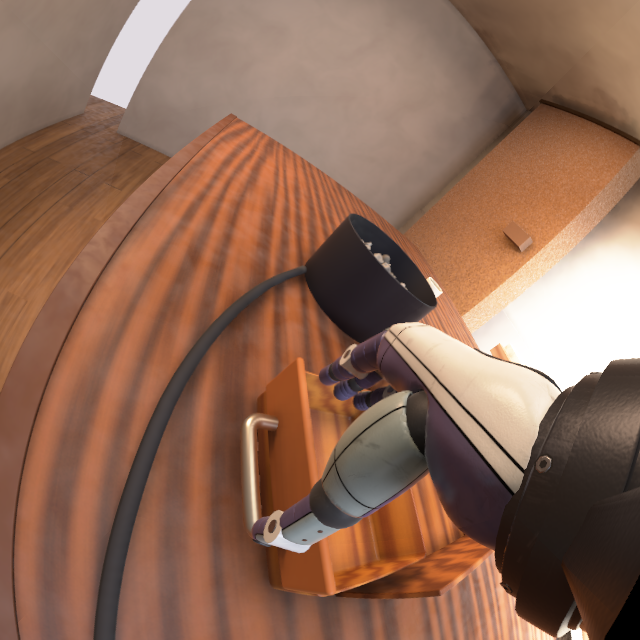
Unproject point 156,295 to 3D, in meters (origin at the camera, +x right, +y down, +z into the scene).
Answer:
(-0.194, -0.029, 0.301)

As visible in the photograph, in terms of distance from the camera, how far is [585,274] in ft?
4.014

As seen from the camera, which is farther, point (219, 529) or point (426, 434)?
point (219, 529)

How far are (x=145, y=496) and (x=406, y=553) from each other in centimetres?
26.9

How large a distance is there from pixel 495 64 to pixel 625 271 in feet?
6.945

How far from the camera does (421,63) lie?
5.163 feet

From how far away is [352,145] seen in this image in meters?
2.133

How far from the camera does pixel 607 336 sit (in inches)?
40.43

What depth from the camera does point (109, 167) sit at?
136.0 cm

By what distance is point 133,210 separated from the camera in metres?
0.343

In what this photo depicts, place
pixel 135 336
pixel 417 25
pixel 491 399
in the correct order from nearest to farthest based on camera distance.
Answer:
1. pixel 491 399
2. pixel 135 336
3. pixel 417 25

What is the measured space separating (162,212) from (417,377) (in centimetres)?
46.2

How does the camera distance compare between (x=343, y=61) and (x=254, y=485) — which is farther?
(x=343, y=61)

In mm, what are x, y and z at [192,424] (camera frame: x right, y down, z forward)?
(-122, 100, 241)

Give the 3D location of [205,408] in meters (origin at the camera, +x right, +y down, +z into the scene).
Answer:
(-0.115, 0.089, 0.262)

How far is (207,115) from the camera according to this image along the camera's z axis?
5.752 ft

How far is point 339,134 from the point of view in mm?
2048

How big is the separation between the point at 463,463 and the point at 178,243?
43.1cm

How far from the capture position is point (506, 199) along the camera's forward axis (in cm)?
153.1

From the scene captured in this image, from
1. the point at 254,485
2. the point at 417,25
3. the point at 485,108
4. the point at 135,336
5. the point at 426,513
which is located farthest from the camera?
the point at 485,108

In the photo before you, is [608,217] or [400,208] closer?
[608,217]

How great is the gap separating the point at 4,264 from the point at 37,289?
0.741 feet

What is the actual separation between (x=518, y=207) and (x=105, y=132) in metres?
3.182
